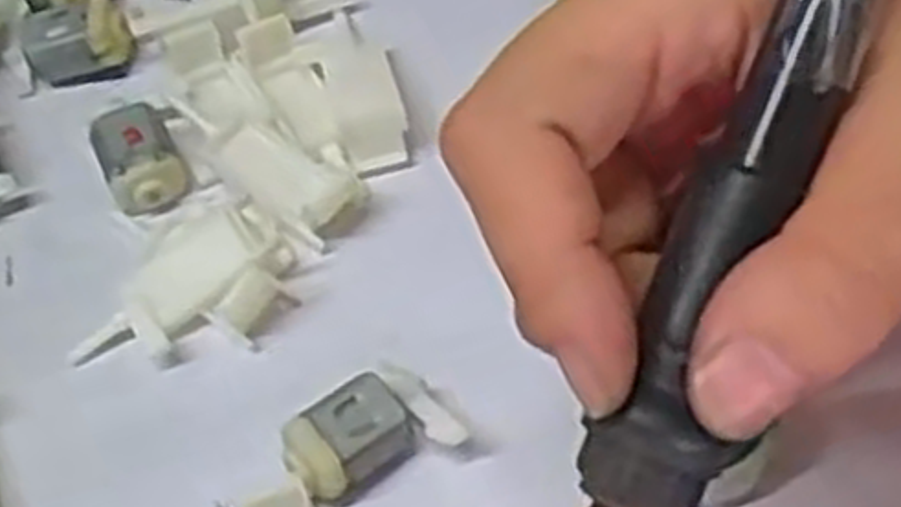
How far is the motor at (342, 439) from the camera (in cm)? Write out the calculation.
Edges: (293, 477), (404, 402)
Real size ~ 3.0 cm
Size in pixels = sqrt((404 - 293)**2 + (477 - 402)**2) = 134 px
Focal length ~ 1380 px
Depth = focal length * real size / size in pixels = 1380 * 3.0 / 134 = 30.9 cm
